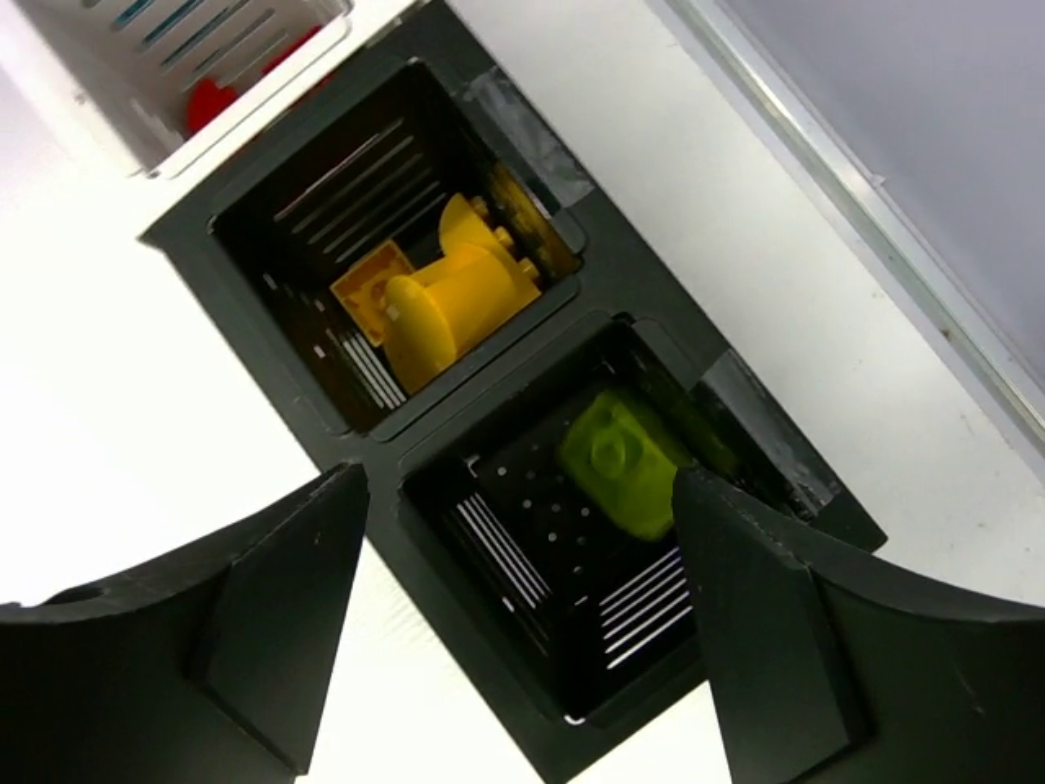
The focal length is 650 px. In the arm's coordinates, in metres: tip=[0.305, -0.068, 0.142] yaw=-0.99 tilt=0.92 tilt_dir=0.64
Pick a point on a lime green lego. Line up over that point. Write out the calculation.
Lime green lego: at (618, 449)
Spot straight below the gripper: (545, 458)
Offset right in the picture ~ 0.028 m
Offset up in the picture ~ 0.004 m
Picture right, in the arm's axes = (cos(yaw), sin(yaw)) = (cos(-0.99), sin(-0.99)) = (0.549, -0.836)
Picture up, in the arm's axes = (-sin(yaw), cos(yaw)) = (0.836, 0.549)
Move = offset right * picture right + offset up * picture up = 0.028 * (0.549, -0.836) + 0.004 * (0.836, 0.549) = (0.019, -0.021) m
New position = tip + move = (0.305, -0.068) + (0.019, -0.021) = (0.324, -0.089) m
Distance to move = sqrt(0.019**2 + (-0.021)**2) = 0.028 m
Lined up to begin with (within 0.02 m)? 0.028 >= 0.02, so no
